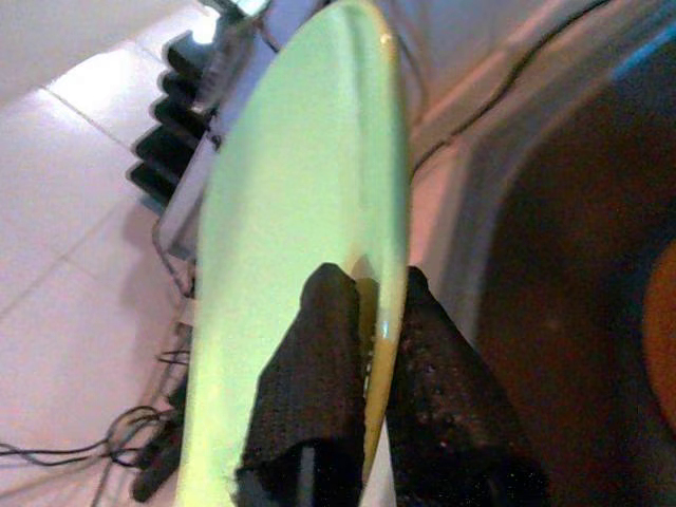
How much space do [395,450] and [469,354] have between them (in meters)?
0.02

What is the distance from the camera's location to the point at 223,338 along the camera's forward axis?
8.54 inches

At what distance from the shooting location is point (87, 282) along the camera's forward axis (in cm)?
74.7

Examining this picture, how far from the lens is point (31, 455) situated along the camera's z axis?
604 millimetres

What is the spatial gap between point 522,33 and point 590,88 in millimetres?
109

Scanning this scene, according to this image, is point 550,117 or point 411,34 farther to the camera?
point 411,34

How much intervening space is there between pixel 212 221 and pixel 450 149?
0.29 m

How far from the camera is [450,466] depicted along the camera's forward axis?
0.188 feet

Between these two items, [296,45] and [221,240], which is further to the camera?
[221,240]

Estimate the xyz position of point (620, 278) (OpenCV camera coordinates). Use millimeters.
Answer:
(214, 21, 319)

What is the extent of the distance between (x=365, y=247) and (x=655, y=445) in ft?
0.95

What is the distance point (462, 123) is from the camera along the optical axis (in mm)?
446

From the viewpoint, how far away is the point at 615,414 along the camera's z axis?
269 millimetres

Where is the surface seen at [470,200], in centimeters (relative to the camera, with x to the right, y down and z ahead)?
(10.9, -4.1, 34.5)

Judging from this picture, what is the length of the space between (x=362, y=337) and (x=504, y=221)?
258 millimetres

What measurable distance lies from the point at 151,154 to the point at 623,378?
2.369 ft

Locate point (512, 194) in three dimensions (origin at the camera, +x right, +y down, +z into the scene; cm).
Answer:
(13.2, -4.1, 31.7)

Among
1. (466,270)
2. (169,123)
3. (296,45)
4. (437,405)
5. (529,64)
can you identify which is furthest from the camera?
(169,123)

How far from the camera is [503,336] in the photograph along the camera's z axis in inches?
10.02

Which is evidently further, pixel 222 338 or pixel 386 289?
pixel 222 338

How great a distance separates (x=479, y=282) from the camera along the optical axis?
0.27 meters

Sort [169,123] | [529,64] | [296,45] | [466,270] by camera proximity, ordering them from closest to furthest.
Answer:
[296,45] → [466,270] → [529,64] → [169,123]

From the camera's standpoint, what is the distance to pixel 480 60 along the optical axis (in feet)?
1.34
